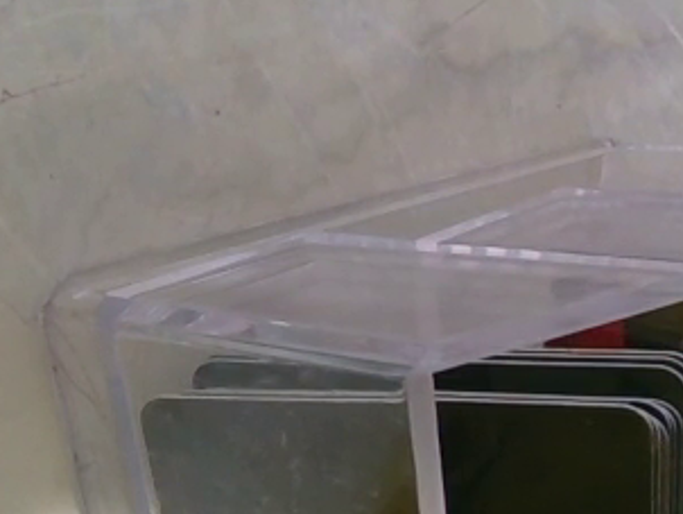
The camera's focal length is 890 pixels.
> Let me know the depth of pixel (279, 127). Use mm.
About 114 mm.
> Let me know the depth of pixel (464, 374). Use mm.
About 93 mm.
> Let me know the depth of pixel (412, 73). Use mm.
About 124 mm.
> Let me know the depth of pixel (562, 37). Use mm.
About 139 mm.
> Let me know the depth of pixel (320, 494). Use mm.
About 91 mm.
> Let me know the depth of pixel (227, 266). Use mm.
About 111 mm.
> For the log: distance between pixel (145, 82) and pixel (227, 266), in mm?
About 24 mm.
> Could you tell me how far apart pixel (464, 374) and pixel (320, 494) really are, in mm?
About 20 mm.
